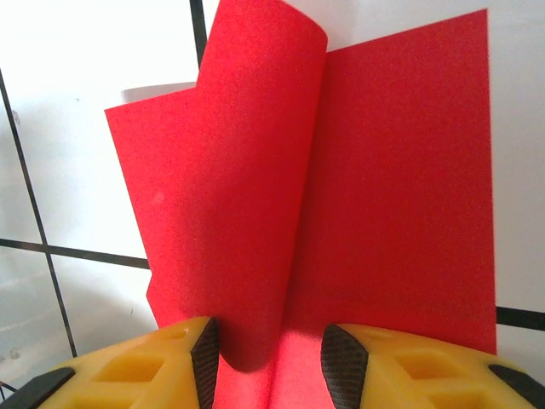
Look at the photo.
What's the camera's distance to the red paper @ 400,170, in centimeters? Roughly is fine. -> approx. 6 cm
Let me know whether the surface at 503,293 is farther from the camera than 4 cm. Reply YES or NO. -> YES
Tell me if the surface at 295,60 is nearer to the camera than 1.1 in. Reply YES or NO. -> NO
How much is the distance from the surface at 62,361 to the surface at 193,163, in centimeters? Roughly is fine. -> approx. 13 cm
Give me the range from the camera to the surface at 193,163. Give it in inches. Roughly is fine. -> approx. 3 in
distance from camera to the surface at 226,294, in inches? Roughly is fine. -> approx. 3 in
